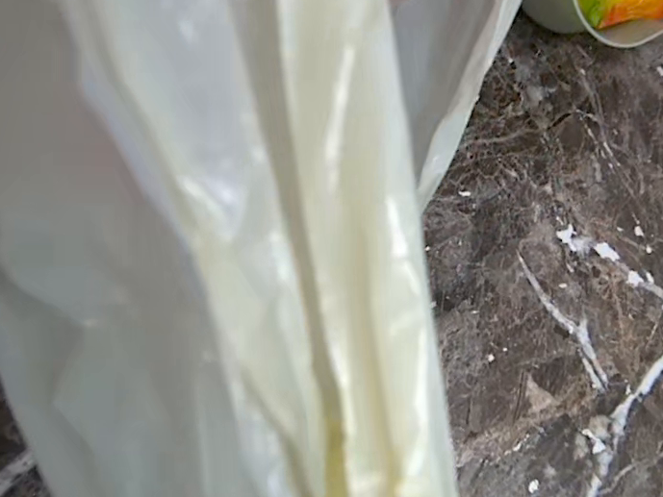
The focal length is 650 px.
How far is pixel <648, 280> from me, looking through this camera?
0.311 meters
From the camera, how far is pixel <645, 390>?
0.287 meters
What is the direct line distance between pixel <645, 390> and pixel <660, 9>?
0.176 meters
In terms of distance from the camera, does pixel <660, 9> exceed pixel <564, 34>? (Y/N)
N
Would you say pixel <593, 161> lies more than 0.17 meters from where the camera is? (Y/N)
Y
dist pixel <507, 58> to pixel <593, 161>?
0.069 meters
